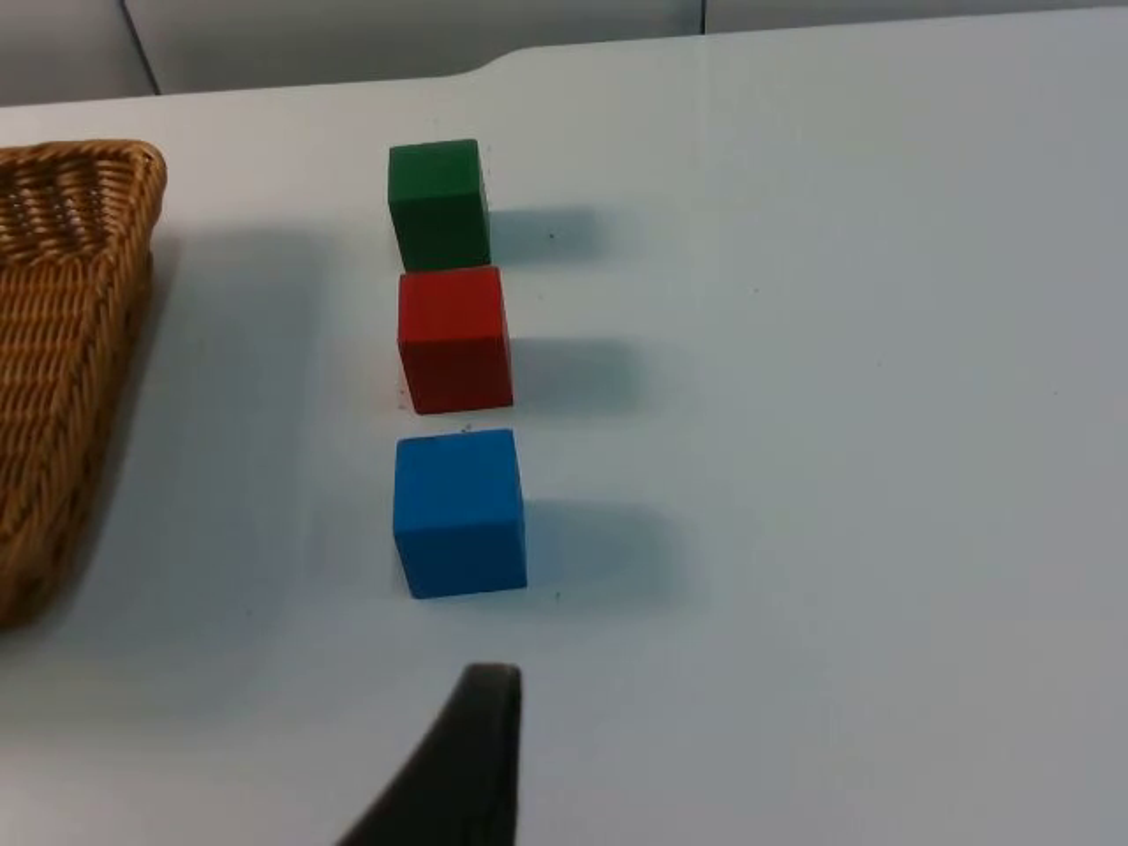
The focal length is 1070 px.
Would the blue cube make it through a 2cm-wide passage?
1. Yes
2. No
2

